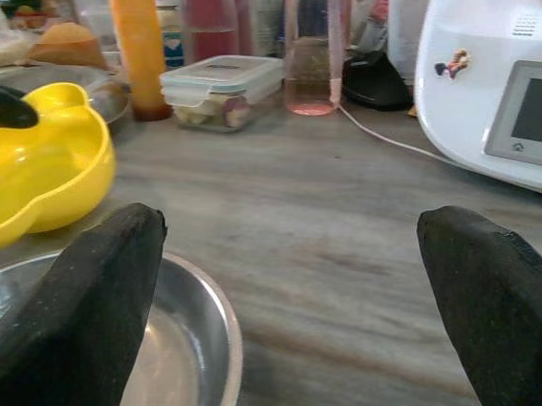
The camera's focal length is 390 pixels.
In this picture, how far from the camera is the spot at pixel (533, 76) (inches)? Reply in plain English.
From the viewpoint of this photo, the spot at pixel (533, 76) is 11.6 inches away.
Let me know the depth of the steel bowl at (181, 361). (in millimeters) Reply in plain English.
Along the camera's viewing axis, the steel bowl at (181, 361) is 167 millimeters out.
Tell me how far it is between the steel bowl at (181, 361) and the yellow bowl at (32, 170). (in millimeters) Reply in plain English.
The actual distance between the steel bowl at (181, 361) and the yellow bowl at (32, 170) is close to 222 millimeters.
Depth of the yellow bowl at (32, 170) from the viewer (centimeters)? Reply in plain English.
Measured from the camera, the yellow bowl at (32, 170) is 30.4 centimeters away.
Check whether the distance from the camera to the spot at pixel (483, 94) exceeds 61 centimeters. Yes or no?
no
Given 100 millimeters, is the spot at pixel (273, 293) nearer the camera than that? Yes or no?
no
